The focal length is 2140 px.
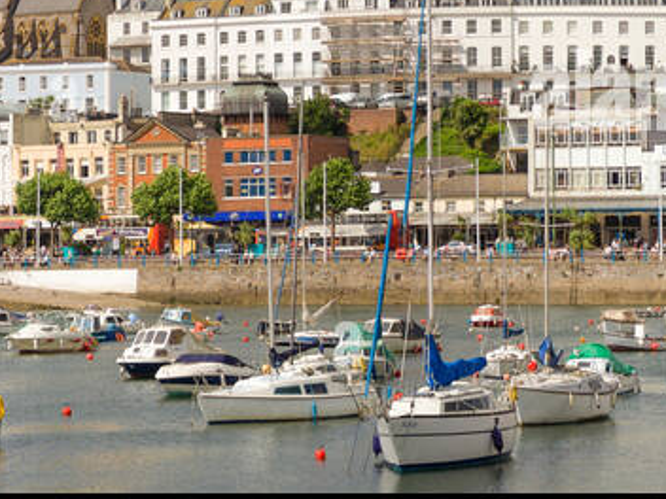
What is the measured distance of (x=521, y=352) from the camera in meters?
49.7

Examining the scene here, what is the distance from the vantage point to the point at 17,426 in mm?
45034

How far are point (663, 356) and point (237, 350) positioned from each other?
13.6 metres

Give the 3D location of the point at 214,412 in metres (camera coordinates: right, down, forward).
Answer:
(-2.27, 3.20, 42.81)

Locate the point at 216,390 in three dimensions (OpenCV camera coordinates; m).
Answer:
(-2.36, 2.91, 45.21)

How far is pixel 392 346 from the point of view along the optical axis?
2483 inches

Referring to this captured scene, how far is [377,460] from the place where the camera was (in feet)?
116

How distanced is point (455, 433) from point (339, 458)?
10.7 feet

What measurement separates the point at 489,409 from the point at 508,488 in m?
2.63

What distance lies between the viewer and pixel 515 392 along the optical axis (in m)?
41.1

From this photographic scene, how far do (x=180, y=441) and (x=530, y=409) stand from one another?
6619mm

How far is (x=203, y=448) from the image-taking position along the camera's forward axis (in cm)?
3977

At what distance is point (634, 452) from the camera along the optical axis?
122 feet

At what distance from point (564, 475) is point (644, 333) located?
29.4 metres

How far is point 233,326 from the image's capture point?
80588 mm

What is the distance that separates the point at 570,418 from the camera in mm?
41655

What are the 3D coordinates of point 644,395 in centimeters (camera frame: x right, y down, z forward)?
(693, 330, 4758)
